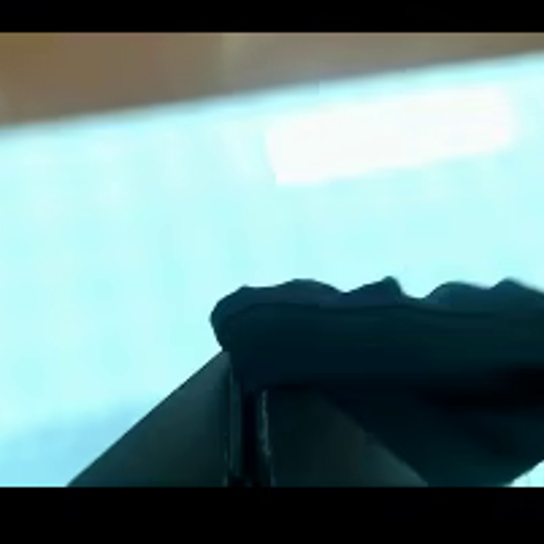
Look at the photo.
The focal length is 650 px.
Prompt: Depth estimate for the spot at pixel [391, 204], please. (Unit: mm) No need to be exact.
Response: 786

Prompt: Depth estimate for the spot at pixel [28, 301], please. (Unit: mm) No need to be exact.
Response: 666

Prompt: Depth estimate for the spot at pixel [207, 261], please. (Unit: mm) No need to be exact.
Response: 716

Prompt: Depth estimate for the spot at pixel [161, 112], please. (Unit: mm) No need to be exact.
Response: 804

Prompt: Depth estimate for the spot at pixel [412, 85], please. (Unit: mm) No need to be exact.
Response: 873

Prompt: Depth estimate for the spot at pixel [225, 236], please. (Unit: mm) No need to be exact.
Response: 735

